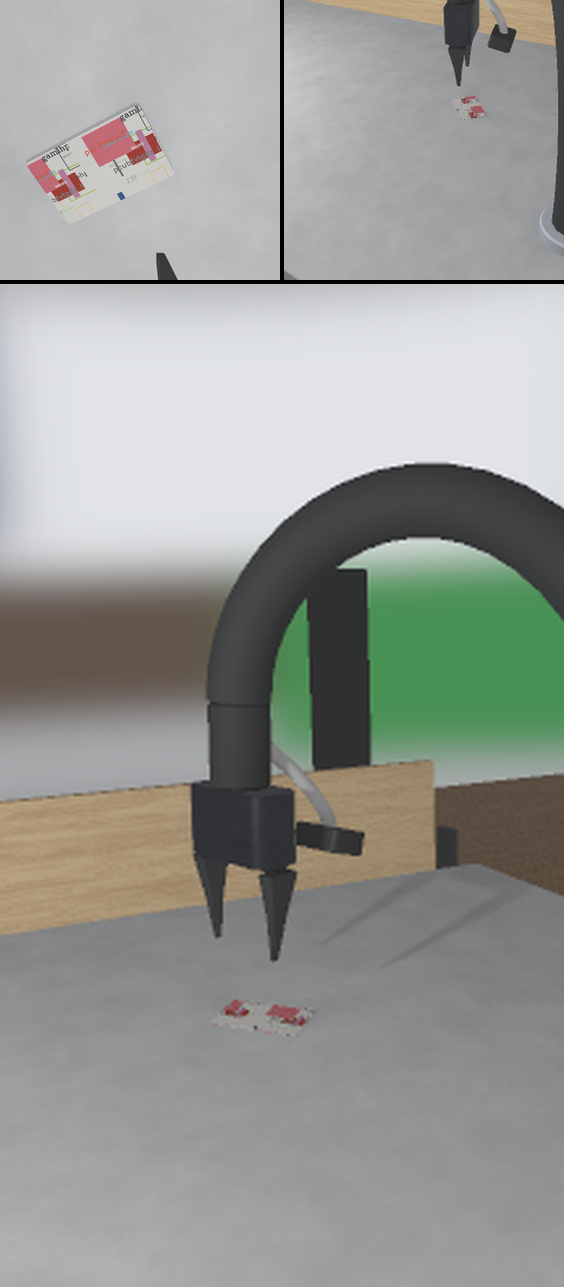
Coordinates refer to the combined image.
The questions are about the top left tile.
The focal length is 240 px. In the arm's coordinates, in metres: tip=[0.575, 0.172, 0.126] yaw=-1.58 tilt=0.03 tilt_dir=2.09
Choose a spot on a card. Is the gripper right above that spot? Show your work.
Card: at (102, 166)
Going straight down, the gripper lands at: (91, 185)
Offset right in the image ≈ 0.008 m
Offset up in the image ≈ 0.014 m
Image right, in the arm's axes = (cos(yaw), sin(yaw)) = (cos(-1.58), sin(-1.58)) = (-0.009, -1.000)
Image up, in the arm's axes = (-sin(yaw), cos(yaw)) = (1.000, -0.009)
Move = offset right × image right + offset up × image up = 0.008 × (-0.009, -1.000) + 0.014 × (1.000, -0.009) = (0.014, -0.008) m
New position = tip + move = (0.575, 0.172) + (0.014, -0.008) = (0.589, 0.164) m
Distance to move = √(0.014² + (-0.008)²) = 0.016 m
Lined up (within 0.02 m)? 0.016 < 0.02, so yes
